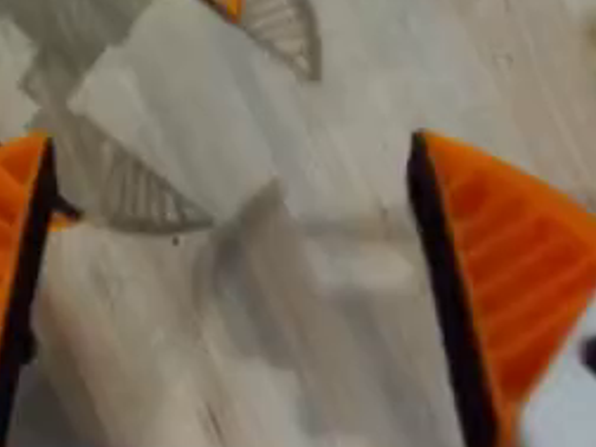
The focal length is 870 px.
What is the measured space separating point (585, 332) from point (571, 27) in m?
0.327

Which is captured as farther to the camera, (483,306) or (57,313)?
(57,313)

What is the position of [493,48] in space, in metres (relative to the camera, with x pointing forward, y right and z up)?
(0.422, 0.094, 0.085)

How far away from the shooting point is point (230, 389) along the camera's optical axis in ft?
1.479

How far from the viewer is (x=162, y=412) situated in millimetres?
456

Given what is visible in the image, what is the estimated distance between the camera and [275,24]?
0.434 m

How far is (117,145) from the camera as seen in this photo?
450mm

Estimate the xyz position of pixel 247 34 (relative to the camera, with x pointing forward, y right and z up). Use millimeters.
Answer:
(437, -26, 97)

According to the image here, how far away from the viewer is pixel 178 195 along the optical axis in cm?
44.7

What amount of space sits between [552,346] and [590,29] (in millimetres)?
329

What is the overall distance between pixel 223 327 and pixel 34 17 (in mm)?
195

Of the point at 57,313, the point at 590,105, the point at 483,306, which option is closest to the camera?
the point at 483,306

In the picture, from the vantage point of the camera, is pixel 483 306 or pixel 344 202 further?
pixel 344 202

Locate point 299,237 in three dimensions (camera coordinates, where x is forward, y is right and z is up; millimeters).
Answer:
(441, 0, -7)

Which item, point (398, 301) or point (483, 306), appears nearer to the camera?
point (483, 306)

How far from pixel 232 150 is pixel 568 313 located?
1.074 ft

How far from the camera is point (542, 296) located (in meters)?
0.130

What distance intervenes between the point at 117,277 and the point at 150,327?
0.102ft

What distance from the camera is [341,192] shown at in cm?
43.6

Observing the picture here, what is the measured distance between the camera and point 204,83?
0.441 metres

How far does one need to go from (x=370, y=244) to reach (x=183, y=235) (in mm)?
96

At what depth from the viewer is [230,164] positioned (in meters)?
0.443

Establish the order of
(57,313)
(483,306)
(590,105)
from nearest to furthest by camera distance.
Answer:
1. (483,306)
2. (590,105)
3. (57,313)
